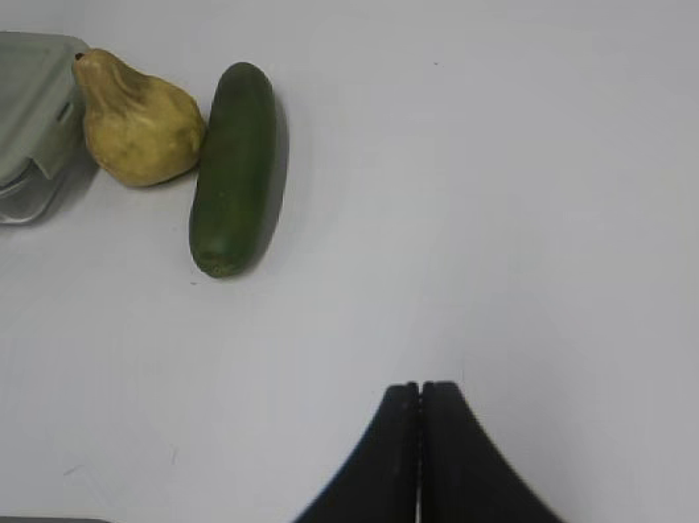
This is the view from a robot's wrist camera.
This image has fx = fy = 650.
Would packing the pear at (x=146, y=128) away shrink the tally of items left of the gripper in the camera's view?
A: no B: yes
B
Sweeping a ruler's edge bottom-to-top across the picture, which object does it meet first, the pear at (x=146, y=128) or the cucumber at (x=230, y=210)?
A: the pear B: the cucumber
B
